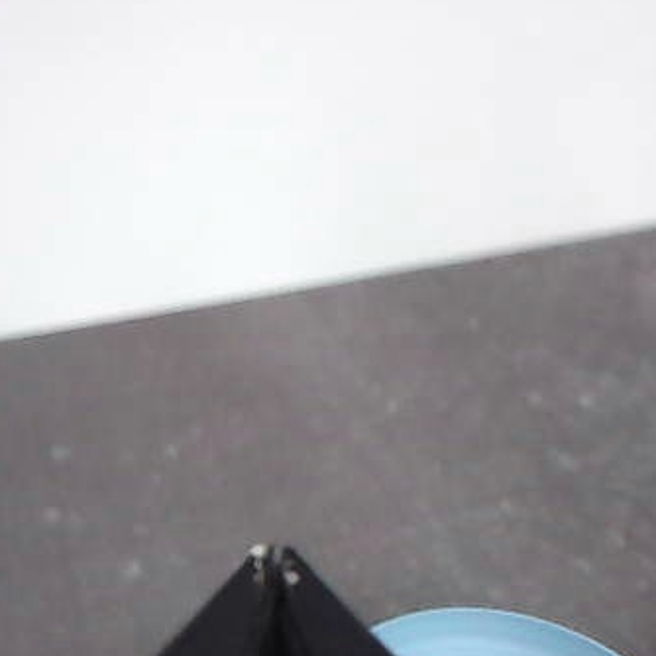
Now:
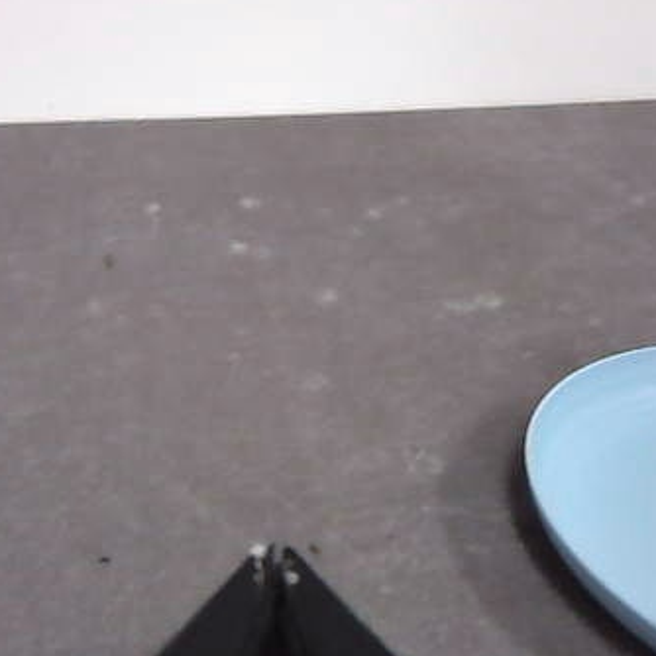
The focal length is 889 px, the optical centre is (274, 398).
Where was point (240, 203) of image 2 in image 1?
[52, 454]
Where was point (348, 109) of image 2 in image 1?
[146, 310]
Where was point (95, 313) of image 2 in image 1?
out of view
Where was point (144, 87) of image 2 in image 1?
out of view
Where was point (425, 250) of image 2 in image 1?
[215, 495]
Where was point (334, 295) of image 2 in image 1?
[138, 566]
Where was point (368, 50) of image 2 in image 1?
[156, 262]
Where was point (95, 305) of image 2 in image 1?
out of view
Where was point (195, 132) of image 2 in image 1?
[6, 359]
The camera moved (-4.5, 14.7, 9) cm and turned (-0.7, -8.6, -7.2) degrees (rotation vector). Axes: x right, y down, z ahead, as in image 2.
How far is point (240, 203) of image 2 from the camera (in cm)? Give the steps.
Match in image 1: (52, 454)
Lens distortion: small
Corrected for the turn = (52, 454) rotated by (0.7, 8.6, 7.2) degrees = (185, 423)
Shift in y = 423 − 203 = 220 px
Pixels from centre = 423 − 398 = 25 px
Depth = (focal length × move down − pixels from centre × move ahead) / shift = (889 × 14.7 − 25 × 9) / 220 = (13068.3 − 225) / 220 = 12843.3 / 220 = 58.4 cm
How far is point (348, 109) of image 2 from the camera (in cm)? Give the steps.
Match in image 1: (146, 310)
Lens distortion: small
Corrected for the turn = (146, 310) rotated by (0.7, 8.6, 7.2) degrees = (292, 293)
Shift in y = 293 − 109 = 184 px
Pixels from centre = 293 − 398 = -105 px
Depth = (focal length × move down − pixels from centre × move ahead) / shift = (889 × 14.7 − (-105) × 9) / 184 = (13068.3 − (-945)) / 184 = 14013.3 / 184 = 76.2 cm
